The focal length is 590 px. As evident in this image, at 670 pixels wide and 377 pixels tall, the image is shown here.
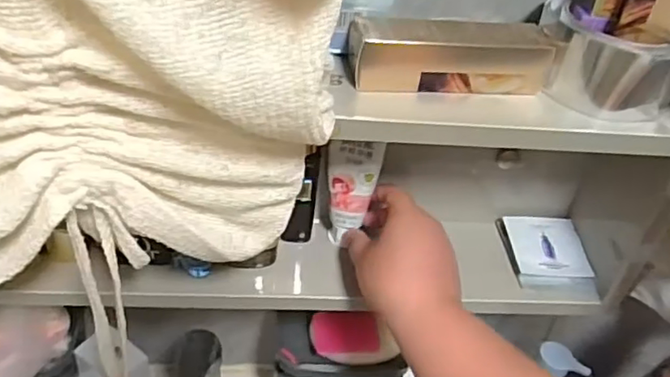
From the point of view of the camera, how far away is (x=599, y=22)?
0.388 m

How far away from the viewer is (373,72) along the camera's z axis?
36.8 centimetres

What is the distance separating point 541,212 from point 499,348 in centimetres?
24.1

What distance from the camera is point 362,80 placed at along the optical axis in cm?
37.0

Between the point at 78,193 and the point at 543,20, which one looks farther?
the point at 543,20

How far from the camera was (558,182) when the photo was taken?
0.536m

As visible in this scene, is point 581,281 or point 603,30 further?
point 581,281

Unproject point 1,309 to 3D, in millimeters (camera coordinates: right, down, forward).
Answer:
(-277, 100, 486)

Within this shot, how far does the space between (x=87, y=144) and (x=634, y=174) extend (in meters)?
0.413

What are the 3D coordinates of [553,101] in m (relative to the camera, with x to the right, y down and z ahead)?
(0.149, -0.059, 0.404)

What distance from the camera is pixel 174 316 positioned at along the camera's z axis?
0.632 metres

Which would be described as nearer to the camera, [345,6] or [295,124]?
[295,124]

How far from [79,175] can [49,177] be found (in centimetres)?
1.4

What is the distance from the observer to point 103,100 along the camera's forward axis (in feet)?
0.901

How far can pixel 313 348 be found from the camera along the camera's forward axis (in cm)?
55.3

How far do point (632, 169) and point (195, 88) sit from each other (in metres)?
0.378

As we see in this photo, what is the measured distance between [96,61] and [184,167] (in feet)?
0.232

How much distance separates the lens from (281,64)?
0.254m

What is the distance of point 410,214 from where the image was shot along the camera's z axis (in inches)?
16.65

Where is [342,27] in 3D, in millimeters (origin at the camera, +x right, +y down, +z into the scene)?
(5, -106, 388)

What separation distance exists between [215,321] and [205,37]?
0.453 metres

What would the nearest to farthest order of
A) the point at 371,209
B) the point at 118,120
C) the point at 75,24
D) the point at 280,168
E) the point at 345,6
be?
the point at 75,24, the point at 118,120, the point at 280,168, the point at 345,6, the point at 371,209

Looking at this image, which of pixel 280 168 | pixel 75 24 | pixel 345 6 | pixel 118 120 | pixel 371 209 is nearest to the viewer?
pixel 75 24
